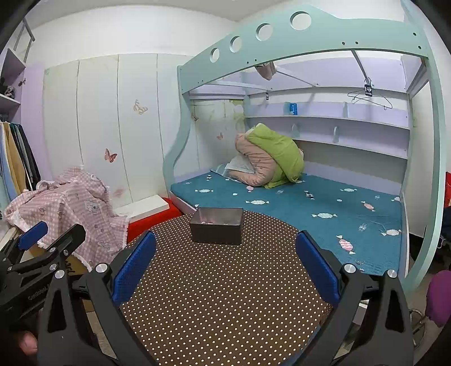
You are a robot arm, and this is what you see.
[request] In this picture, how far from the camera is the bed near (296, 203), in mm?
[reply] The bed near (296, 203) sits about 1201 mm away.
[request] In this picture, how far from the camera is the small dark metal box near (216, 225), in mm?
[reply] The small dark metal box near (216, 225) sits about 451 mm away.
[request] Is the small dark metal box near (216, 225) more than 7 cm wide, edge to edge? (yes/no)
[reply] yes
